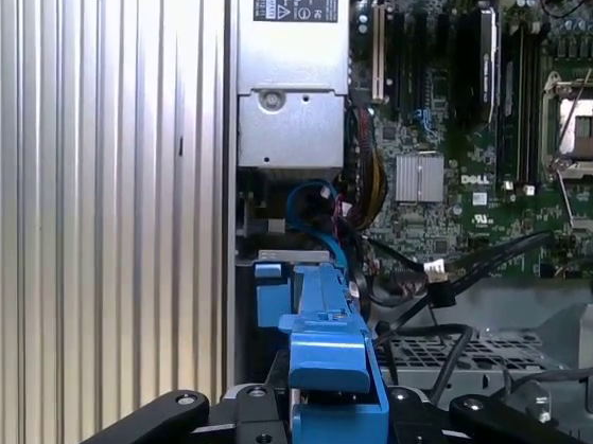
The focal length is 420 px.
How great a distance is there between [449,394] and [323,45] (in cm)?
26.7

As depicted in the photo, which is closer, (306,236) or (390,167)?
(306,236)

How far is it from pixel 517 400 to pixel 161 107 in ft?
1.30

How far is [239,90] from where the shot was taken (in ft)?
0.81

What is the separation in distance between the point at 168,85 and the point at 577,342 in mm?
425

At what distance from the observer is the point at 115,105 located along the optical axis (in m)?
0.42

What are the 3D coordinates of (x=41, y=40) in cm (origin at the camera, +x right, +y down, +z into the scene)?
(-25.4, -18.1, 41.6)

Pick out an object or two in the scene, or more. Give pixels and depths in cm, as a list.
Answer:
- blue carrier (329,340): 10.9 cm

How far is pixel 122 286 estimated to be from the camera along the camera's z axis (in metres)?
0.41

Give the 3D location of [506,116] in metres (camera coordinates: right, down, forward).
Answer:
(0.188, -0.095, 0.381)

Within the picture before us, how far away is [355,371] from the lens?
0.10 metres

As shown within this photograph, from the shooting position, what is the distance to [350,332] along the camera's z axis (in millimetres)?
113

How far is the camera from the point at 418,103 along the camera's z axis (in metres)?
0.39

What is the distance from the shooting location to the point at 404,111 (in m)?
0.40

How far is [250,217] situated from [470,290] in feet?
0.82

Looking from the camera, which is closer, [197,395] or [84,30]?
[197,395]

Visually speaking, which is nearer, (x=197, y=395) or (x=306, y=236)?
(x=197, y=395)

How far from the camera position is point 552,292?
411 mm
